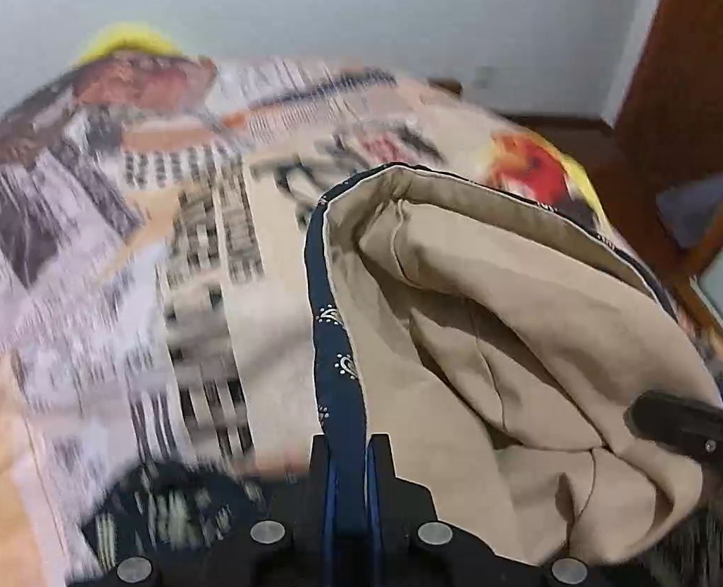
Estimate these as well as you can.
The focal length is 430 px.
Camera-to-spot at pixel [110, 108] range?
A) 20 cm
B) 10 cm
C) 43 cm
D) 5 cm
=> C
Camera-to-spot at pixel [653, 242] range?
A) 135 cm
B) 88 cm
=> A
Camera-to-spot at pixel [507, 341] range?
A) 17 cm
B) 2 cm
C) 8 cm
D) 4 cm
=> A
